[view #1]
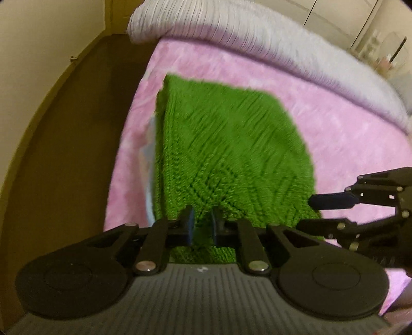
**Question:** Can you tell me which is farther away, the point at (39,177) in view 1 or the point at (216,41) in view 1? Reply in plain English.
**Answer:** The point at (39,177) in view 1 sits farther back.

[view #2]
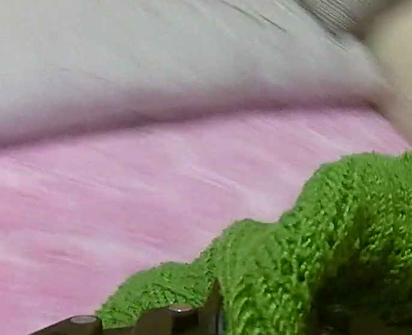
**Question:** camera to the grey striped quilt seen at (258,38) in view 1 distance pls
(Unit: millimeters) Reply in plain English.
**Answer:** Close to 543 millimeters.

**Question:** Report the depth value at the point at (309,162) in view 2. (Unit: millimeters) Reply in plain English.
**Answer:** Approximately 807 millimeters.

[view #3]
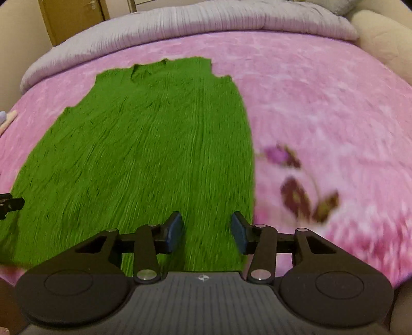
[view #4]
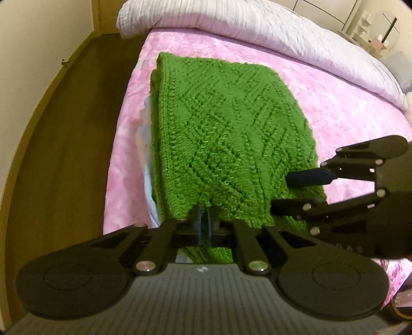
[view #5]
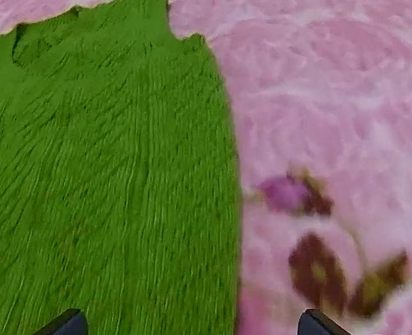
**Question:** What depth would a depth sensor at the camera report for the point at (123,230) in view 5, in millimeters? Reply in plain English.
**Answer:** Estimated at 242 millimeters.

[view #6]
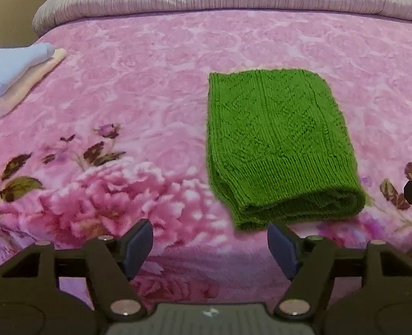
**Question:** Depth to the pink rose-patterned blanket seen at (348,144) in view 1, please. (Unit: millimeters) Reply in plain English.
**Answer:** Close to 493 millimeters.

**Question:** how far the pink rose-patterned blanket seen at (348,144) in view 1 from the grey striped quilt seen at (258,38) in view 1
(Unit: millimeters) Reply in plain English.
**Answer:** About 469 millimeters apart.

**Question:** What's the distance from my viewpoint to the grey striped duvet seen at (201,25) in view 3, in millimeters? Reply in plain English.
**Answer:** I'd estimate 648 millimeters.

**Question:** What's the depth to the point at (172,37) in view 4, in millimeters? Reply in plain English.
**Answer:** That's 484 millimeters.

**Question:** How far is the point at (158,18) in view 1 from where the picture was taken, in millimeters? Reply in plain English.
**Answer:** About 470 millimeters.

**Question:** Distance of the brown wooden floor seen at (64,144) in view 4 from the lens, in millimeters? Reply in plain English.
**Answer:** The brown wooden floor seen at (64,144) in view 4 sits about 809 millimeters away.

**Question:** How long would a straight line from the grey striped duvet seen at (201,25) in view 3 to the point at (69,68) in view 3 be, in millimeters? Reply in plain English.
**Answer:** Approximately 715 millimeters.

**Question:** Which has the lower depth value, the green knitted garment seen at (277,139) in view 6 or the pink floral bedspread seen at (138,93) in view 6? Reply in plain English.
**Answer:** The green knitted garment sits closer.

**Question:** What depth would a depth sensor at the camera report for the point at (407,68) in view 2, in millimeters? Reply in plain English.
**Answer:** Roughly 935 millimeters.

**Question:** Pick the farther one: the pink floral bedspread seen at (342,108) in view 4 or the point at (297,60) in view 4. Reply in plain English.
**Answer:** The point at (297,60) in view 4 is deeper.

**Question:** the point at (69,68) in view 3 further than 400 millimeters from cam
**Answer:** yes

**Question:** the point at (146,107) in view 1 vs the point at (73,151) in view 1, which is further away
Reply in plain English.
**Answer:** It would be the point at (73,151) in view 1.

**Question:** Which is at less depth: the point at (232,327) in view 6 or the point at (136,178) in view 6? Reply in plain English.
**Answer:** The point at (232,327) in view 6 is closer.

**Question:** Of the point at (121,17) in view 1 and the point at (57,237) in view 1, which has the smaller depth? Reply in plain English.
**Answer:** The point at (57,237) in view 1 is in front.

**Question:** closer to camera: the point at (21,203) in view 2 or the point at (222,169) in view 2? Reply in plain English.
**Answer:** The point at (21,203) in view 2, it seems.

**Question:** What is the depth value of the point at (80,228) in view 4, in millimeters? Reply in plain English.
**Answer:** Estimated at 661 millimeters.

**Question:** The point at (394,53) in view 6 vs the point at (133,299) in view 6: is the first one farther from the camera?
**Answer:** yes

